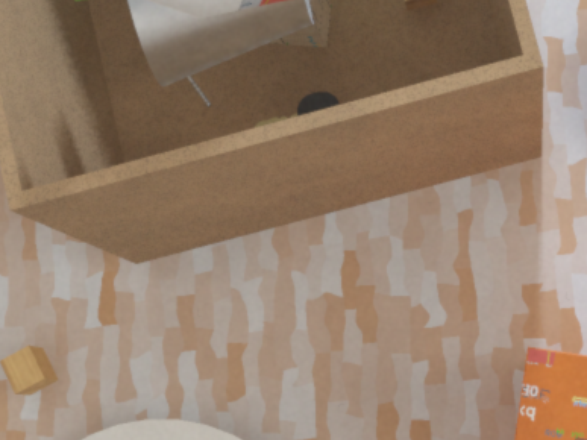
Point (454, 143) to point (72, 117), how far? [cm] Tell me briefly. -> About 21.6 cm.
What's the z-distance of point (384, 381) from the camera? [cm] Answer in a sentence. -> The camera is 87.2 cm from point (384, 381).
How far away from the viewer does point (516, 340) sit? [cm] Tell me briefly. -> Around 86.3 cm.
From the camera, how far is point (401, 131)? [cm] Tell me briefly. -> About 72.2 cm.
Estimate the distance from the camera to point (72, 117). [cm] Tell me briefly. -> Maybe 82.1 cm.
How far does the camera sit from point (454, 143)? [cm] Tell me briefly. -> Around 77.9 cm.
